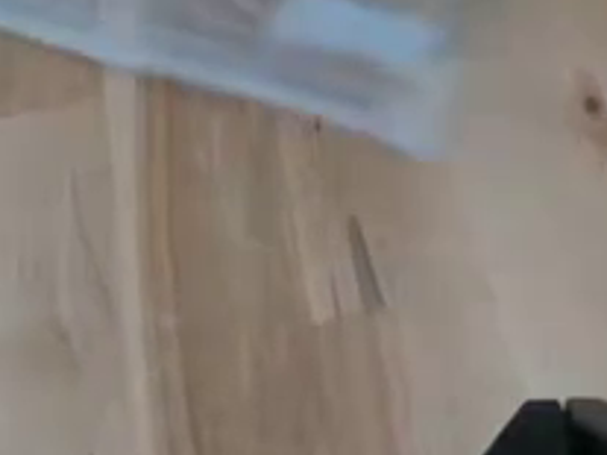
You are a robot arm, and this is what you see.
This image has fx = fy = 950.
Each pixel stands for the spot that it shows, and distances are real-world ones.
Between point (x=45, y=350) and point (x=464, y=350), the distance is 0.098 metres.
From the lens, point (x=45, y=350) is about 0.234 metres away.
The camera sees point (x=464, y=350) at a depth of 0.216 metres.
